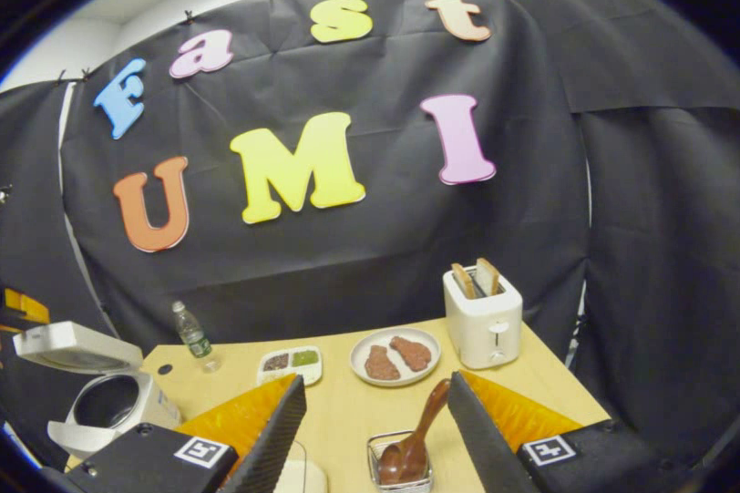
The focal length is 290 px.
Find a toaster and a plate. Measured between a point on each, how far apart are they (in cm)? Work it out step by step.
Toaster: pixel (483, 319), depth: about 49.4 cm
Plate: pixel (382, 337), depth: about 69.3 cm
Gap across the image: about 19.8 cm
Depth gap = 69.3 - 49.4 = 19.9 cm
Straight-line distance = sqrt(gap across the image^2 + depth gap^2) = sqrt(19.8^2 + 19.9^2) = 28.1 cm
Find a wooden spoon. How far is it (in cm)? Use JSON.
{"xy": [405, 456], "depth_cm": 28.1}
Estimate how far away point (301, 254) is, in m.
0.816
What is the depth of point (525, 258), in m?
0.867
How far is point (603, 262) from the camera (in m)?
0.788
